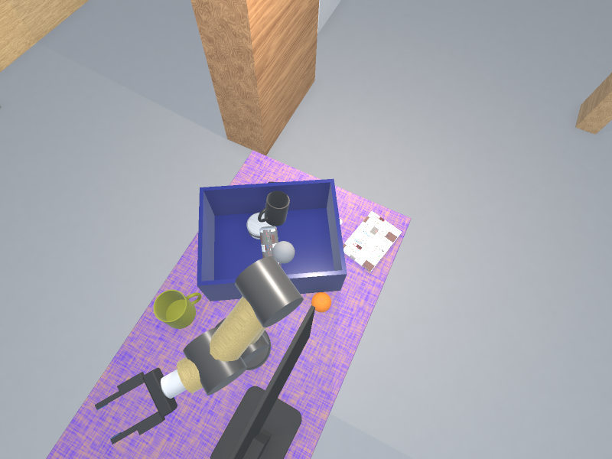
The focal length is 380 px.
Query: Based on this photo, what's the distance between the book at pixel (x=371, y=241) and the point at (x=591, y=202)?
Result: 185.3 cm
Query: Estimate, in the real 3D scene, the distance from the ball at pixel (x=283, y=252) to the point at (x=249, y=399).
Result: 41.3 cm
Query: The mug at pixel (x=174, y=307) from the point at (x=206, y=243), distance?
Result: 22.4 cm
